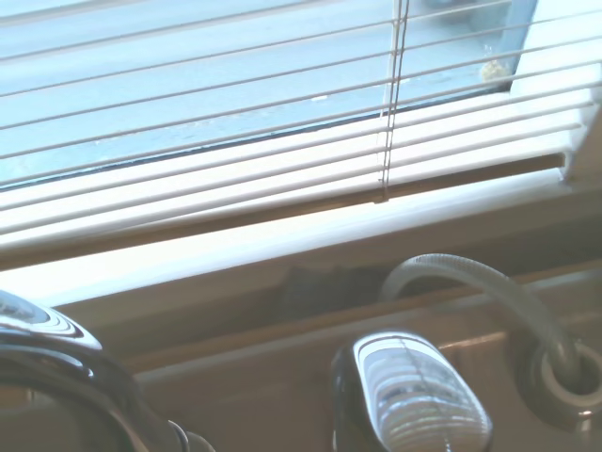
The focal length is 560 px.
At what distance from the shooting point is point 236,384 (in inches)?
11.83

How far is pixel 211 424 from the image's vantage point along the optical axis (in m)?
0.288

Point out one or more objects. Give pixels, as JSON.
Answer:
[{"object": "faucet", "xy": [56, 353]}]

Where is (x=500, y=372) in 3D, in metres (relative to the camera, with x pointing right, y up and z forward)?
(0.103, -0.076, 0.304)

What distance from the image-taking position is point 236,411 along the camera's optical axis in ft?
0.963

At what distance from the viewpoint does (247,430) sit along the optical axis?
0.286 metres

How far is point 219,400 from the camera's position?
0.969 feet

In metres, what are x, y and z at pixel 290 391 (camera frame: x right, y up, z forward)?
(-0.010, -0.085, 0.299)

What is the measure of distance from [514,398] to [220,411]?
153 mm

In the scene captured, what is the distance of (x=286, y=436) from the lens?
28.4 centimetres

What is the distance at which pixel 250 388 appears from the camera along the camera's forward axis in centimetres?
29.9

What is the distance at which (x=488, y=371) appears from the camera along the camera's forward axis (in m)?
0.304
